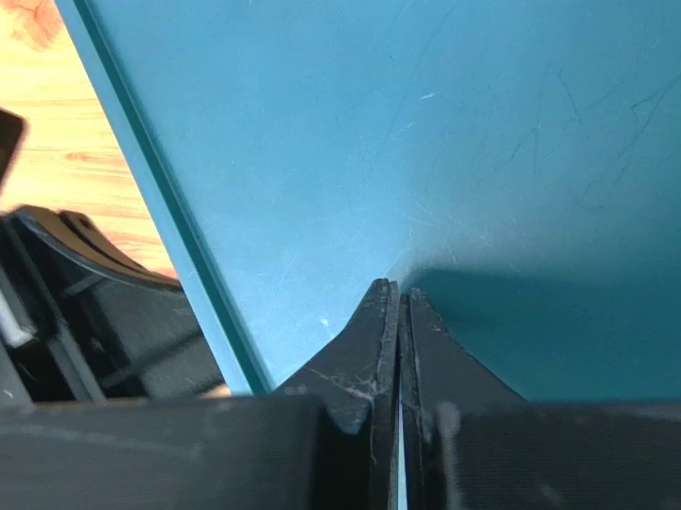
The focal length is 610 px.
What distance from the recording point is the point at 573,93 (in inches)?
4.91

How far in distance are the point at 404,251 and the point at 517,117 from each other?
0.04 metres

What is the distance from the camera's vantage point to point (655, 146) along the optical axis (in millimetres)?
117

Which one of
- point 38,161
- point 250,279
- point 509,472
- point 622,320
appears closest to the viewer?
point 509,472

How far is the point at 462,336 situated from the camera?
143mm

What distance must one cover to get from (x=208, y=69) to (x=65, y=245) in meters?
0.11

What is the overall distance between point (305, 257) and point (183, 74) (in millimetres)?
67

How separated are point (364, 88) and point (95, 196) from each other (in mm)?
355

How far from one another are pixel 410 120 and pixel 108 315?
161 millimetres

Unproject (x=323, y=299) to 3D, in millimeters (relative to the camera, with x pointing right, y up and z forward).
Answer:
(-4, -12, 164)

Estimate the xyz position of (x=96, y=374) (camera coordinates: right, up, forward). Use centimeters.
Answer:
(-8.9, -4.4, 24.0)

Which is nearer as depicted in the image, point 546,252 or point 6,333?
point 546,252

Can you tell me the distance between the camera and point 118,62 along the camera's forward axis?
19.7cm

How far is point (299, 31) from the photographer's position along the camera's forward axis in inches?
6.31

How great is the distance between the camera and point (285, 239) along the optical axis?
0.552 ft

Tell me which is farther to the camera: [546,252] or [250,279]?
[250,279]

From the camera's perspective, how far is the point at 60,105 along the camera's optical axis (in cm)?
47.0

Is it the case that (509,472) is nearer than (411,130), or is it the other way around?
(509,472)

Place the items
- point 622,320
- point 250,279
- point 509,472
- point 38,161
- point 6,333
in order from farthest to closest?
point 38,161
point 6,333
point 250,279
point 622,320
point 509,472

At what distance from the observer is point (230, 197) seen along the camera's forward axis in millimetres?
177

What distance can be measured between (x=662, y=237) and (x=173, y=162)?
0.14 meters

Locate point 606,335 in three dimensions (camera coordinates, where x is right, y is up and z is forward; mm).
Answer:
(57, -17, 125)

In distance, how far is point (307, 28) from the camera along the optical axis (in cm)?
15.9
